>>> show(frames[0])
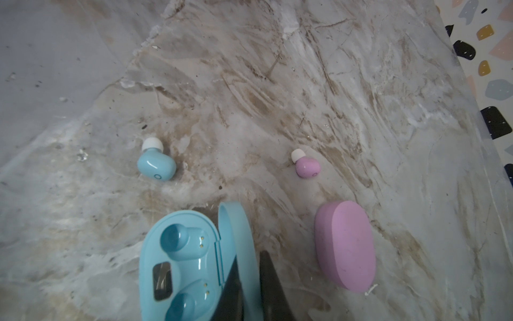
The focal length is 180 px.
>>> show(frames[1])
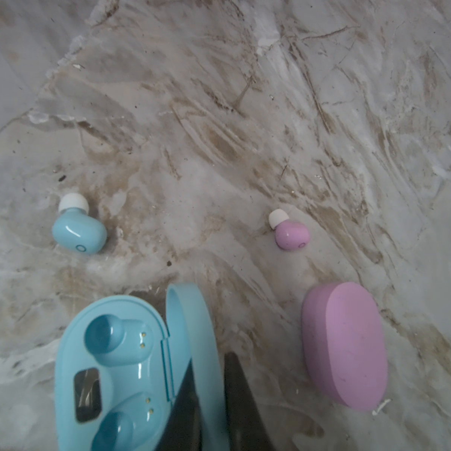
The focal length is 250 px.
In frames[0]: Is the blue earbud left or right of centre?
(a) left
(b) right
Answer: a
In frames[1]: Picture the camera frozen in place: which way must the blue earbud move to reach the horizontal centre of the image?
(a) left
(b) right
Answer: b
